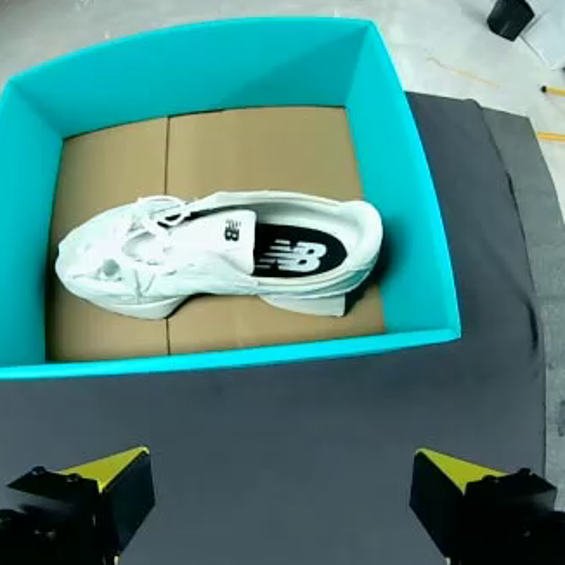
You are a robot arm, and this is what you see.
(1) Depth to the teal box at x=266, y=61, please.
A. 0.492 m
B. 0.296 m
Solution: B
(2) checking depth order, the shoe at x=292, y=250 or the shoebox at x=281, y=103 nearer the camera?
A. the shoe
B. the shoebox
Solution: A
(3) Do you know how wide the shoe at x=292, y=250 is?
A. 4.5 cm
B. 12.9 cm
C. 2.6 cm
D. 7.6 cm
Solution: D
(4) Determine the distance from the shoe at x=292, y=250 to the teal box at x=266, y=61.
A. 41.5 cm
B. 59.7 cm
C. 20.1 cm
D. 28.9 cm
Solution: C
